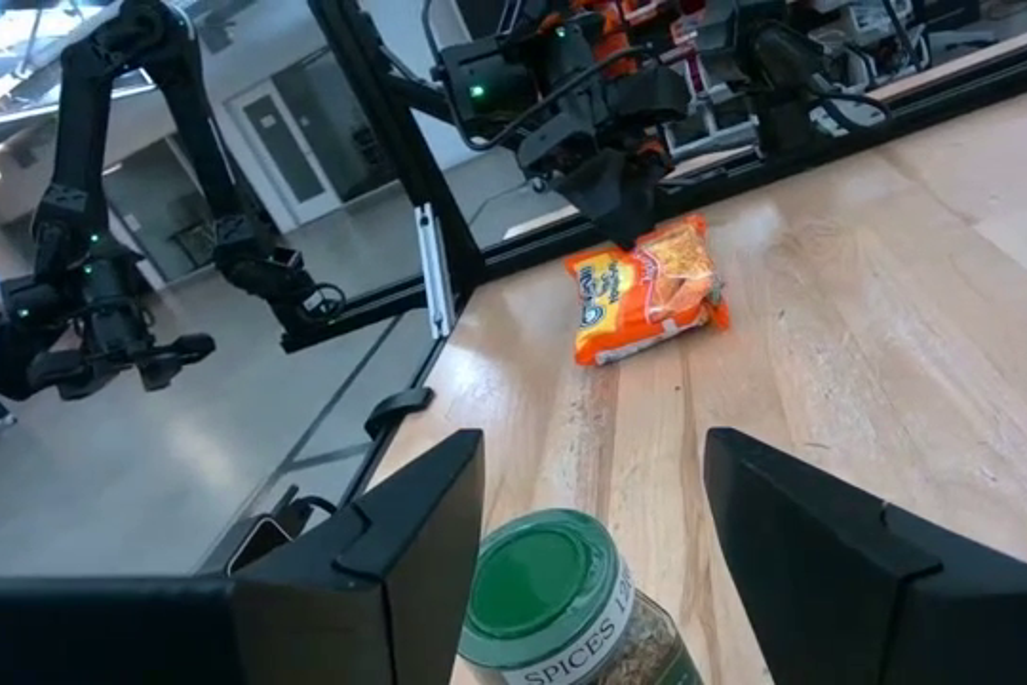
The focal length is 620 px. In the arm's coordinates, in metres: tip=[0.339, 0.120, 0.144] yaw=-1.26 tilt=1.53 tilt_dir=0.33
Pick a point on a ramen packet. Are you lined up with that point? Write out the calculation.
Ramen packet: pixel (651, 286)
Going straight down, the gripper lands: below the image
Offset right in the image ~ 0.034 m
Offset up in the image ~ 0.316 m
Image right, in the arm's axes = (cos(yaw), sin(yaw)) = (cos(-1.26), sin(-1.26)) = (0.306, -0.952)
Image up, in the arm's axes = (-sin(yaw), cos(yaw)) = (0.952, 0.306)
Move = offset right * image right + offset up * image up = 0.034 * (0.306, -0.952) + 0.316 * (0.952, 0.306) = (0.311, 0.064) m
Goal = tip + move = (0.339, 0.120) + (0.311, 0.064) = (0.650, 0.184) m
Length of the move = sqrt(0.311**2 + 0.064**2) = 0.318 m
Lined up (within 0.02 m)? 0.318 >= 0.02, so no
